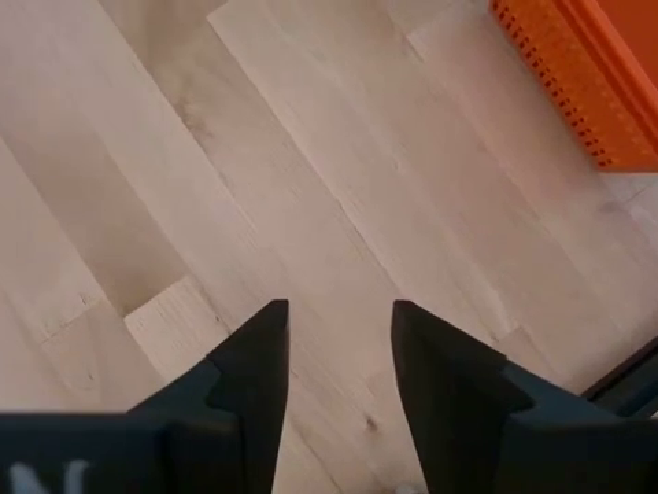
| lens-to-orange basket @ (631, 69) distance | 8.2in |
| lens-to-spot at pixel (273, 96) distance | 10.3in |
| lens-to-spot at pixel (36, 95) distance | 9.7in |
| lens-to-spot at pixel (119, 65) distance | 9.9in |
| lens-to-spot at pixel (365, 271) distance | 10.2in |
| lens-to-spot at pixel (572, 103) distance | 10.2in |
| straight-line distance the orange basket @ (631, 69) to the spot at pixel (365, 271) | 6.2in |
| depth reading for the spot at pixel (488, 36) | 10.9in |
